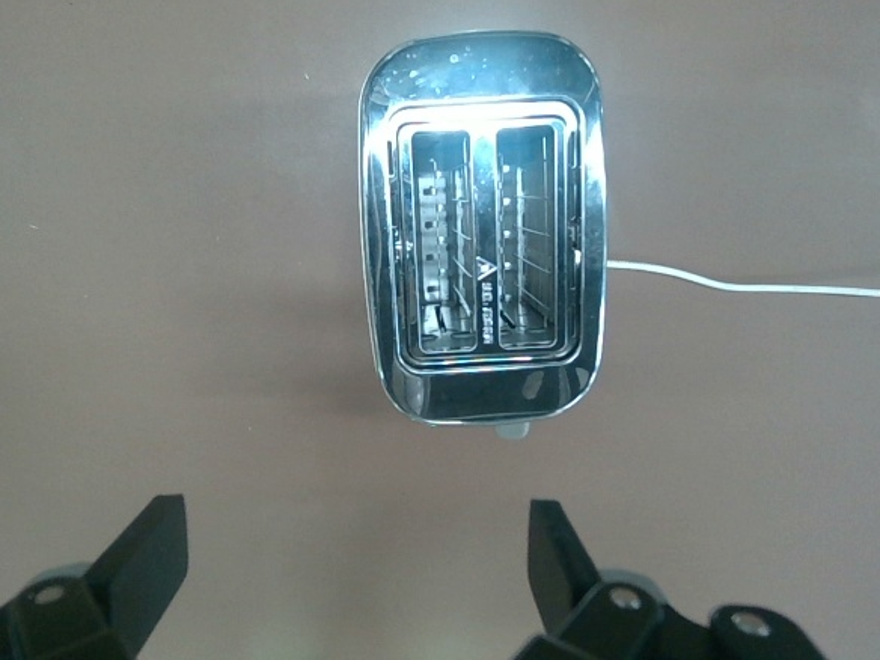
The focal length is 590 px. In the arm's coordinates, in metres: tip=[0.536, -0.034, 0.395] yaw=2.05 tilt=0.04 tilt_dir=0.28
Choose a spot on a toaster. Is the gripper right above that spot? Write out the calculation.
Toaster: at (484, 290)
Going straight down, the gripper lands at: (384, 339)
Gap right in the image ≈ 0.065 m
Gap up in the image ≈ 0.033 m
Image right, in the arm's axes = (cos(yaw), sin(yaw)) = (cos(2.05), sin(2.05)) = (-0.461, 0.887)
Image up, in the arm's axes = (-sin(yaw), cos(yaw)) = (-0.887, -0.461)
Move = gap right × image right + gap up × image up = 0.065 × (-0.461, 0.887) + 0.033 × (-0.887, -0.461) = (-0.059, 0.042) m
Target = tip + move = (0.536, -0.034) + (-0.059, 0.042) = (0.477, 0.008) m
Distance to move = √((-0.059)² + 0.042²) = 0.072 m
Lined up (within 0.02 m)? 0.072 ≥ 0.02, so no
